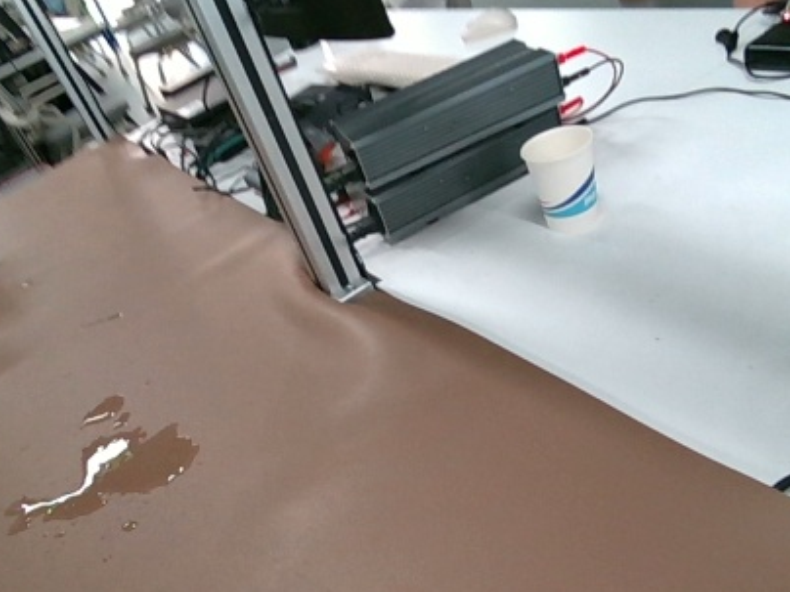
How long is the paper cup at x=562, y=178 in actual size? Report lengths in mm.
Around 103 millimeters
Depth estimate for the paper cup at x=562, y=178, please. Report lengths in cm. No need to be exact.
Around 71 centimeters
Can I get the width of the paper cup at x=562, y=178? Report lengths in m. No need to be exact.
Around 0.06 meters
